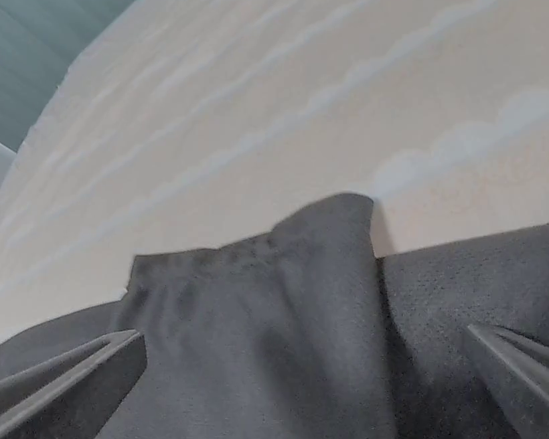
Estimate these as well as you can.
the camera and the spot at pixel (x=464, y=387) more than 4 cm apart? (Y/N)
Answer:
Y
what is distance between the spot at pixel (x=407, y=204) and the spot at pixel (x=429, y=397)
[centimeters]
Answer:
7.1 cm
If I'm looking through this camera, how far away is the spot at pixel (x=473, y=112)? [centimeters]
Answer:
12.7 cm
